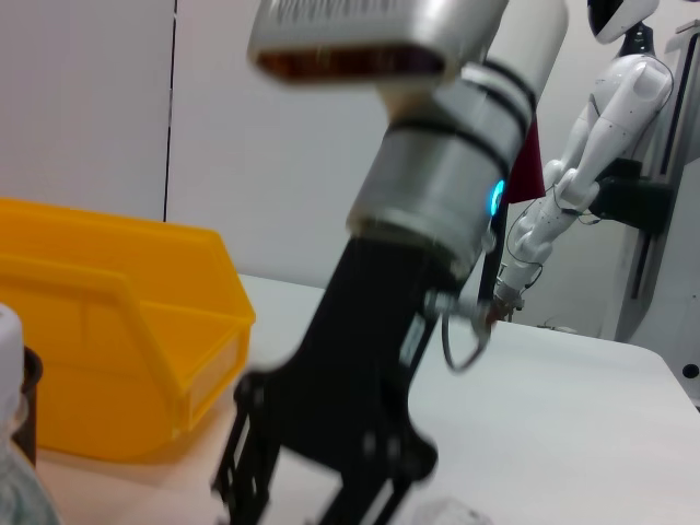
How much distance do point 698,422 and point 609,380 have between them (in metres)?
0.08

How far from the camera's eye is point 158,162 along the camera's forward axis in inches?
32.24

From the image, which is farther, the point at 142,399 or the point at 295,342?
the point at 295,342

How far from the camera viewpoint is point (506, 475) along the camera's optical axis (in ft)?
1.44

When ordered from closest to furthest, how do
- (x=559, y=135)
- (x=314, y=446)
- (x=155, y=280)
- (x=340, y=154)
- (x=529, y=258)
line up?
(x=314, y=446) < (x=155, y=280) < (x=340, y=154) < (x=529, y=258) < (x=559, y=135)

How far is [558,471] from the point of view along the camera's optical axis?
451mm

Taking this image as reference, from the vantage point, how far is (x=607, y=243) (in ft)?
7.70

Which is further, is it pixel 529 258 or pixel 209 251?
pixel 529 258

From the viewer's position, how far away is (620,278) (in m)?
1.99

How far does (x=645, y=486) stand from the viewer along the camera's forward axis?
0.45 metres

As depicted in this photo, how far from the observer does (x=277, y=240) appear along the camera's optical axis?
2.710 ft

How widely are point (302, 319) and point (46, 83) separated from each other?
435mm

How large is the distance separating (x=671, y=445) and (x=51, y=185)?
0.74m

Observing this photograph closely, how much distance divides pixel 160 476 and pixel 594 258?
7.276 feet

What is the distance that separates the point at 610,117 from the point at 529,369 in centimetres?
133.8

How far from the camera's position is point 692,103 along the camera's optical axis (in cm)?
179.2

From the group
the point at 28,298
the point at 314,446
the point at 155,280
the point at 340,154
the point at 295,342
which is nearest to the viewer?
the point at 314,446

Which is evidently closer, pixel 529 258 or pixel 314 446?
pixel 314 446

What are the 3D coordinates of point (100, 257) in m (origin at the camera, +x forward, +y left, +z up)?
(0.493, 0.179, 0.006)

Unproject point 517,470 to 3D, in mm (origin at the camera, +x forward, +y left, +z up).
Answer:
(446, -116, -137)

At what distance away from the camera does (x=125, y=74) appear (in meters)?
0.79

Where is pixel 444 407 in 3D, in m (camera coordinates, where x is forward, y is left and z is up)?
(0.524, -0.080, -0.112)

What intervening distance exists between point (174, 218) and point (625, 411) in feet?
1.84
